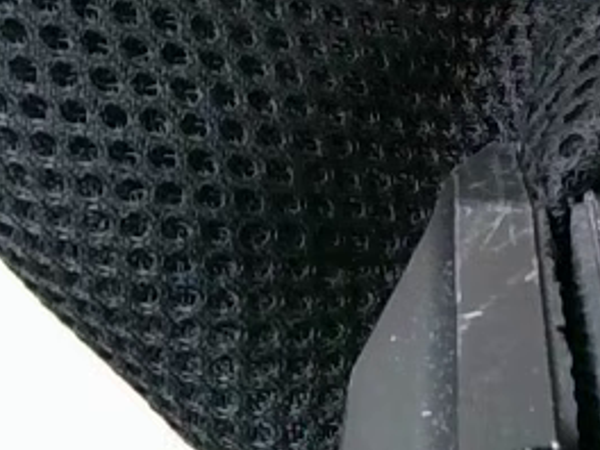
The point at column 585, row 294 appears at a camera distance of 0.066 metres.
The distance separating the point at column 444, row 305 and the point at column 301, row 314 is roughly 0.033 metres.
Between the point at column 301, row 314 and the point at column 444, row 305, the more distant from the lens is the point at column 301, row 314.
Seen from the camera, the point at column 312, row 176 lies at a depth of 0.097 metres.
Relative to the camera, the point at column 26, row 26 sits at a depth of 0.092 metres.
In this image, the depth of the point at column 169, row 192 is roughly 0.094 metres.
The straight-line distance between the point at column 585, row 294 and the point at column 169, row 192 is 0.045 metres.
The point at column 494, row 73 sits 0.102 metres from the camera.
